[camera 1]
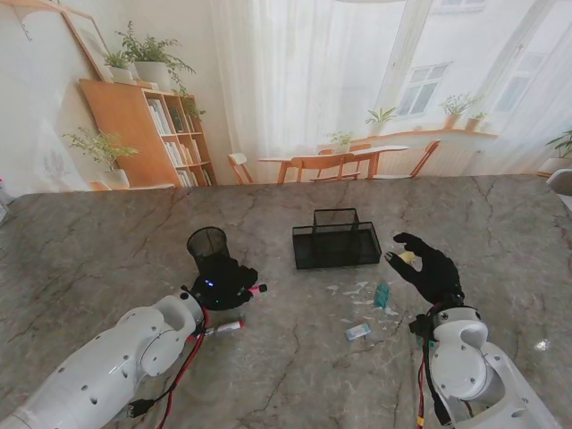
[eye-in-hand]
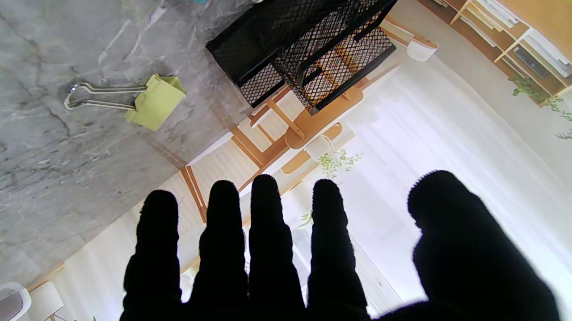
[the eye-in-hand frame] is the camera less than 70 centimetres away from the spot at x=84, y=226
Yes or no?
Yes.
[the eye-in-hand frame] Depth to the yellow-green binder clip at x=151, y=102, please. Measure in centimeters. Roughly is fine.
20
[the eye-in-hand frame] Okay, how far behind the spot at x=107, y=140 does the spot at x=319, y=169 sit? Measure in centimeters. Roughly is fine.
24
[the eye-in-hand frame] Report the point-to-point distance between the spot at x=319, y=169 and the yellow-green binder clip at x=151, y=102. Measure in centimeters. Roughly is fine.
33
